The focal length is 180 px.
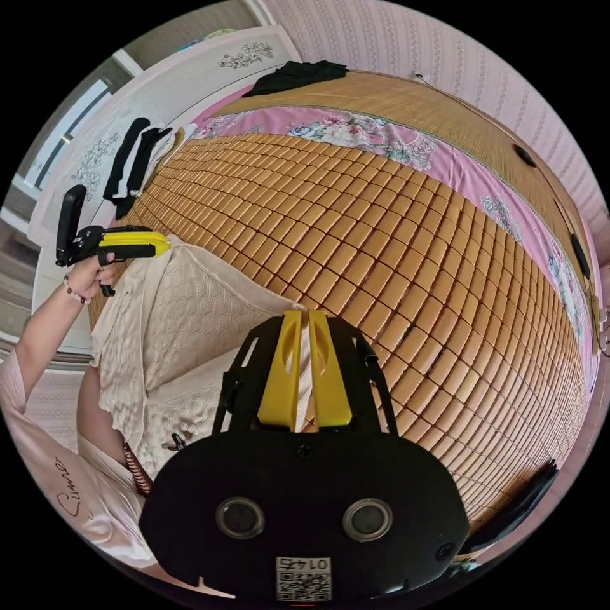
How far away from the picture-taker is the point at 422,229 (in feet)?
0.679

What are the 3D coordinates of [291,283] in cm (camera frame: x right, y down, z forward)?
(-1.9, -3.7, 23.2)

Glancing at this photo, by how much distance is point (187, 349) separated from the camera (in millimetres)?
248

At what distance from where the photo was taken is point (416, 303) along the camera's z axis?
0.194 m

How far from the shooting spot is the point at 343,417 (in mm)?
58

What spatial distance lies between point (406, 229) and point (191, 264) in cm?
34.8

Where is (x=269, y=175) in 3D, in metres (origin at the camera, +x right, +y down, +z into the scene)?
(-0.072, -0.267, 0.287)

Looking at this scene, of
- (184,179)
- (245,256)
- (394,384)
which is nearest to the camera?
(394,384)

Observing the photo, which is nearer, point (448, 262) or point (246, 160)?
point (448, 262)

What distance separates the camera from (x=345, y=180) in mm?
249

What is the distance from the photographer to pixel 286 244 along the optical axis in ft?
0.803

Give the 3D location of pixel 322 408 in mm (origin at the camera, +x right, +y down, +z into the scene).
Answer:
(6, 36, 62)

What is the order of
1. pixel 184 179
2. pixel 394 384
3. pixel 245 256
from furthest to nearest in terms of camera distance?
pixel 184 179, pixel 245 256, pixel 394 384

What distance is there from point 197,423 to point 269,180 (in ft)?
1.456

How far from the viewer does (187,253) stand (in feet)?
0.899

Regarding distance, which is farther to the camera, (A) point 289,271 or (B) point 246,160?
(B) point 246,160

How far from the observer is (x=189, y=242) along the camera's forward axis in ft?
0.959

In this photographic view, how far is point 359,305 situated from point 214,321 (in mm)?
204

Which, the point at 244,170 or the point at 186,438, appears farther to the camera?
the point at 244,170

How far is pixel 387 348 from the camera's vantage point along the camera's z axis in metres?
0.193

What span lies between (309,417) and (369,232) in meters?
0.254

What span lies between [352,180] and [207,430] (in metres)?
0.465

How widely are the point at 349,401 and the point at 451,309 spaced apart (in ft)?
0.687
